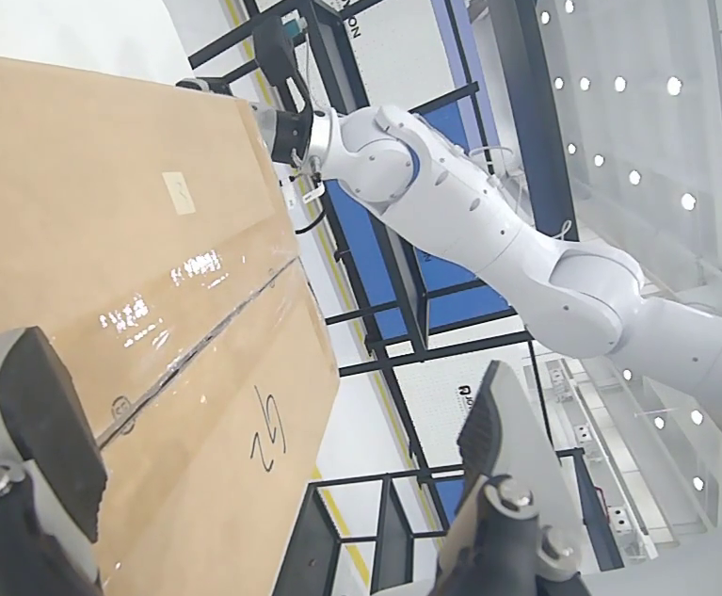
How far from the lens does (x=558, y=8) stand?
497.9 centimetres

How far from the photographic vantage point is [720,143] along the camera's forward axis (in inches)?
171.09

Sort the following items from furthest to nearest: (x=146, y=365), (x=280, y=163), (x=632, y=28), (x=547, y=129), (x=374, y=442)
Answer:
(x=632, y=28), (x=374, y=442), (x=547, y=129), (x=280, y=163), (x=146, y=365)

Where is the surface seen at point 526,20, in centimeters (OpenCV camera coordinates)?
(26.3, -44.5, 81.7)

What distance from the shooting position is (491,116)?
277.1 centimetres

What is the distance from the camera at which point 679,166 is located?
4774 millimetres

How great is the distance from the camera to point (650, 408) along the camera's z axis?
466.8 cm

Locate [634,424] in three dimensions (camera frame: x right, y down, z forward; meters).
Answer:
(2.565, 1.194, 4.617)

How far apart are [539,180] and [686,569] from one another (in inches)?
30.33

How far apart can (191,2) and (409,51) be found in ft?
3.85

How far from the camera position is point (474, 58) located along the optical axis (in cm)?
270.1

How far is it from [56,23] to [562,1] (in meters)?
5.73

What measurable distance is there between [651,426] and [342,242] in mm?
3610

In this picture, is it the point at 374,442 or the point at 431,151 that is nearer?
the point at 431,151

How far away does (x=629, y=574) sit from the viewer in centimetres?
42.1

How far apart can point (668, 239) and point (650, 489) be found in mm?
2421

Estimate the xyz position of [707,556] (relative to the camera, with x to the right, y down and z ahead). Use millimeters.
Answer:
(287, 212, 391)

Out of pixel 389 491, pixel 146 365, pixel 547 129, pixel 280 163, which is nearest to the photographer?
pixel 146 365

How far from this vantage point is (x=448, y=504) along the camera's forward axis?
11.763 feet

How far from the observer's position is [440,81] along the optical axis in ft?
8.92

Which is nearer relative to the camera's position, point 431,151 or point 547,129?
point 431,151

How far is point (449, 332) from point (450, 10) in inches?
69.68
